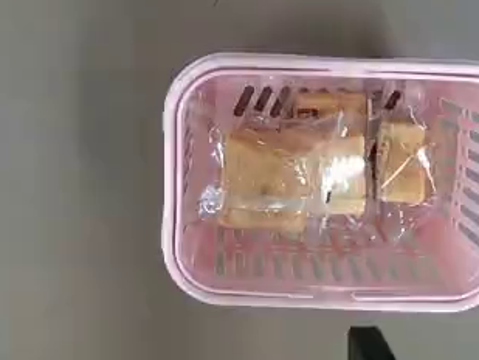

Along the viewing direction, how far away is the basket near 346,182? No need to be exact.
51 cm.
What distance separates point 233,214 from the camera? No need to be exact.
50 cm.
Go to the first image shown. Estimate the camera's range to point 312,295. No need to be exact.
49 cm.
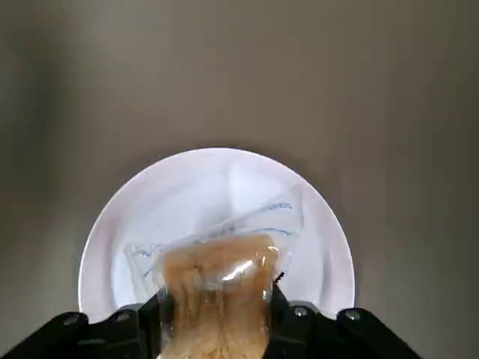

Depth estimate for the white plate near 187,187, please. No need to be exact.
21 cm.
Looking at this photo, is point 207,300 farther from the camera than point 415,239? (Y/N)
N.
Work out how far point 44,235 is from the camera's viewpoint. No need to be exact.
21 cm.
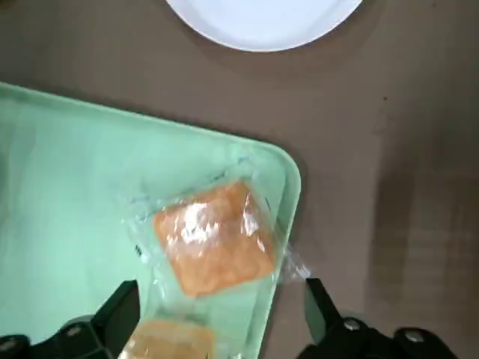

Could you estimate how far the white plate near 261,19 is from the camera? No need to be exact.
23 cm.
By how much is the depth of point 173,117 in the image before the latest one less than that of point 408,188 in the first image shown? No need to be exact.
32 cm.
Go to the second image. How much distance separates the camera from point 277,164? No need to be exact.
21 cm.
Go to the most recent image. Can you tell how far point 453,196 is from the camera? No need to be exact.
25 cm.
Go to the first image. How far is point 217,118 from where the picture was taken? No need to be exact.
58 cm.
